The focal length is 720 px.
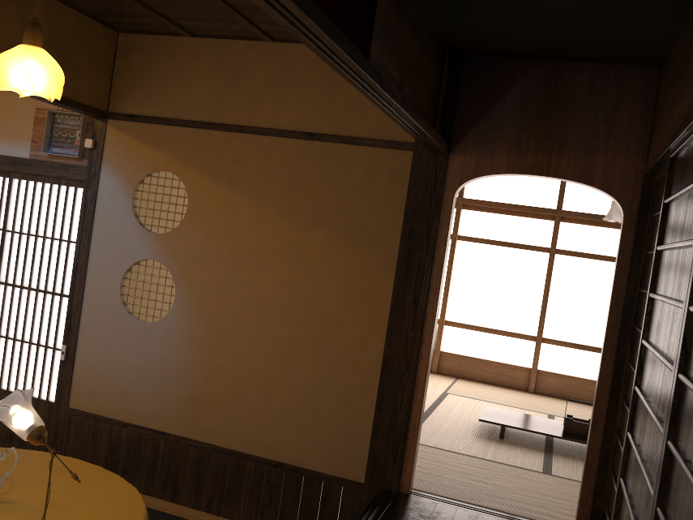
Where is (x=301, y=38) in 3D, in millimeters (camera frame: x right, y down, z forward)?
(-131, -639, 2063)

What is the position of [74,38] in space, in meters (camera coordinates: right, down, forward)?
(-1.70, -1.38, 4.43)

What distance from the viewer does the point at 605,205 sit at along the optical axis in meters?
12.0

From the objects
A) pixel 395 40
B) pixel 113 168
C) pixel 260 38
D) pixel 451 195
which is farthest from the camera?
pixel 113 168

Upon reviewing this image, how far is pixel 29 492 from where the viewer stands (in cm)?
286

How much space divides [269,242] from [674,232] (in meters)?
2.50

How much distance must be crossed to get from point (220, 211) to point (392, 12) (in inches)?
80.7

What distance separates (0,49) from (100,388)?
227cm

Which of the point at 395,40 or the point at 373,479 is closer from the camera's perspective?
the point at 395,40

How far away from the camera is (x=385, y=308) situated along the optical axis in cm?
429

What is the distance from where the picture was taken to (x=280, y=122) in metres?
4.49

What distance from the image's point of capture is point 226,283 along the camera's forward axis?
4.59m

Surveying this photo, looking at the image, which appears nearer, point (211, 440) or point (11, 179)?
point (211, 440)

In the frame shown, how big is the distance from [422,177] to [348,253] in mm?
635

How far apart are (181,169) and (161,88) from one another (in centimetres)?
56

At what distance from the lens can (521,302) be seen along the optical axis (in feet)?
40.0

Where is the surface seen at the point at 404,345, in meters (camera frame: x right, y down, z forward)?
(0.34, 0.50, 4.25)

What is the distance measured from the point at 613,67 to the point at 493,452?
2.93 meters

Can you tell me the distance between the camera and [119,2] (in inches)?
163

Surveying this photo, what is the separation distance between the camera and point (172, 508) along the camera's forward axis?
4.60 metres

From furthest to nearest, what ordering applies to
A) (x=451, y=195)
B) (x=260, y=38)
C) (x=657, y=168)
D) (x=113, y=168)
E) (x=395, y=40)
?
(x=113, y=168), (x=260, y=38), (x=451, y=195), (x=657, y=168), (x=395, y=40)

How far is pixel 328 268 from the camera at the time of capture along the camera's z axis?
4.39 m

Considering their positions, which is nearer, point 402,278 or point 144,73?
point 402,278
